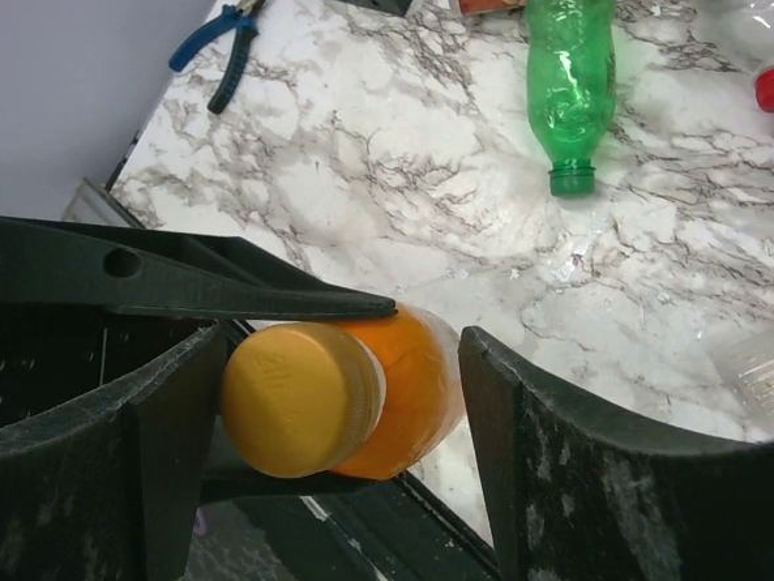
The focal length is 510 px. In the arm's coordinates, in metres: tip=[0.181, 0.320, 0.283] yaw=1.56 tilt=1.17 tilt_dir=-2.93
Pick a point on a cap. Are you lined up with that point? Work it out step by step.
Cap: pixel (302, 398)
Where the gripper would land if lowered vertically: (340, 339)
Gap right in the picture ≈ 0.004 m
Gap up in the picture ≈ -0.017 m
Picture right, in the arm's axes = (cos(yaw), sin(yaw)) = (cos(1.56), sin(1.56)) = (0.011, 1.000)
Picture up, in the arm's axes = (-sin(yaw), cos(yaw)) = (-1.000, 0.011)
Move = gap right · picture right + gap up · picture up = 0.004 · (0.011, 1.000) + (-0.017) · (-1.000, 0.011) = (0.017, 0.004) m
Goal = tip + move = (0.181, 0.320) + (0.017, 0.004) = (0.198, 0.324) m
Length of the move = √(0.017² + 0.004²) = 0.017 m
Lined up (within 0.02 m)? 0.017 < 0.02, so yes
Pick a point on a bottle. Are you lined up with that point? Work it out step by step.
Bottle: pixel (349, 398)
Where the gripper would land if lowered vertically: (340, 339)
Gap right in the picture ≈ 0.014 m
Gap up in the picture ≈ -0.017 m
Picture right, in the arm's axes = (cos(yaw), sin(yaw)) = (cos(1.56), sin(1.56)) = (0.011, 1.000)
Picture up, in the arm's axes = (-sin(yaw), cos(yaw)) = (-1.000, 0.011)
Move = gap right · picture right + gap up · picture up = 0.014 · (0.011, 1.000) + (-0.017) · (-1.000, 0.011) = (0.017, 0.014) m
Goal = tip + move = (0.181, 0.320) + (0.017, 0.014) = (0.198, 0.334) m
Length of the move = √(0.017² + 0.014²) = 0.022 m
Lined up (within 0.02 m)? 0.022 ≥ 0.02, so no
